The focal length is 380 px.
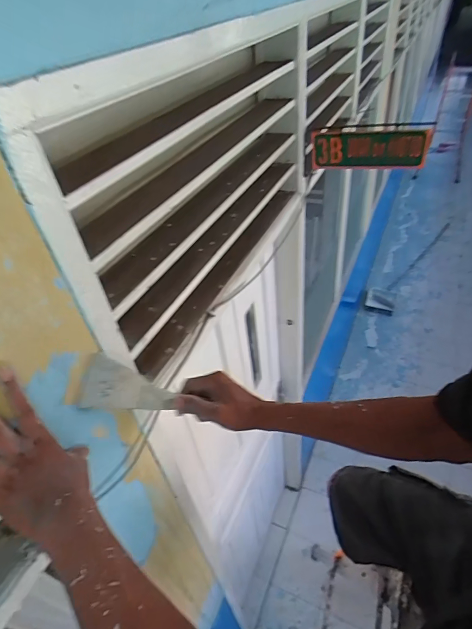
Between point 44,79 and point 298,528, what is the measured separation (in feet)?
9.162

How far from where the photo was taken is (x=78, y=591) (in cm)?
29.5

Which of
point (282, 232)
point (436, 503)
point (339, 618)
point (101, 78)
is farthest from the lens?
point (339, 618)

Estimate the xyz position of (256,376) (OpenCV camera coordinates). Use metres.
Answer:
(0.085, 0.260, 1.571)

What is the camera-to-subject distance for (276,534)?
2.506m

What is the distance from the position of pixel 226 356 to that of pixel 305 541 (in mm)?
1764

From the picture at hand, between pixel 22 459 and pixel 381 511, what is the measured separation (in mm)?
541

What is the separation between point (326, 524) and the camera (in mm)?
2472

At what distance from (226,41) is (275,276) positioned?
81.0cm

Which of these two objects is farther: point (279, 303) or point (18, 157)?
point (279, 303)

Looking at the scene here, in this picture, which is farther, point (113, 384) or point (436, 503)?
point (436, 503)

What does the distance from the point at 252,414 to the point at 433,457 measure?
23.6cm

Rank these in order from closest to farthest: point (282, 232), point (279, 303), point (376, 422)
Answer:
point (376, 422)
point (282, 232)
point (279, 303)

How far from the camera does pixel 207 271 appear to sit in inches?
29.35

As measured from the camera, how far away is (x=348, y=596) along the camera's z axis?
7.599ft

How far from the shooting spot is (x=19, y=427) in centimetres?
39.2

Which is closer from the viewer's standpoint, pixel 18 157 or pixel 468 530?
pixel 18 157

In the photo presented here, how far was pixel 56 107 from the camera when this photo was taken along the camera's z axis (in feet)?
1.190

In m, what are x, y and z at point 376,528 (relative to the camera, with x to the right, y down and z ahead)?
(0.223, 0.340, 0.597)

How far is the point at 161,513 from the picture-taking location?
2.477ft

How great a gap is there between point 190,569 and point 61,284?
89.2 cm

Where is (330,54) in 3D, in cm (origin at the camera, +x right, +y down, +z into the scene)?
(33.8, -93.2, 134.7)

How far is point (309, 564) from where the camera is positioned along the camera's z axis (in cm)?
237.6
